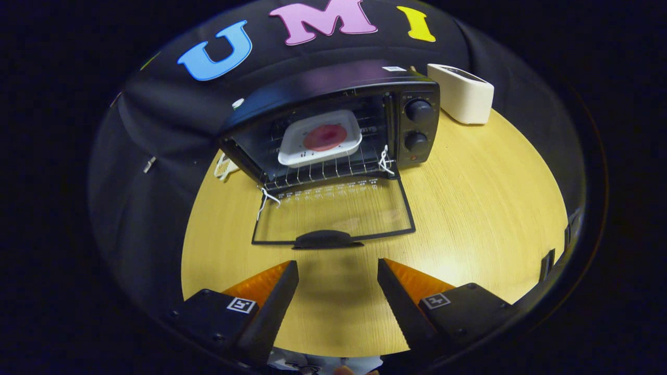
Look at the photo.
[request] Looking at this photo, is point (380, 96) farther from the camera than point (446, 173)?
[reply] Nope.
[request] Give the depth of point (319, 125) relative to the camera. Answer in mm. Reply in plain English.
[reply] It's 337 mm away.
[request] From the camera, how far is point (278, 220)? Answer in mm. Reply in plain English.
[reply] About 333 mm from the camera.
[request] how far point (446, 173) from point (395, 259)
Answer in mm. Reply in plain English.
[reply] Roughly 214 mm.
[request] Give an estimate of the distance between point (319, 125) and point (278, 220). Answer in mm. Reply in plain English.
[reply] roughly 244 mm
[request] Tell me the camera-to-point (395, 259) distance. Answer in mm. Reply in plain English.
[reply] It's 241 mm away.
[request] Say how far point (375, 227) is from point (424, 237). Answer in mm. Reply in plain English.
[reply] My estimate is 85 mm.
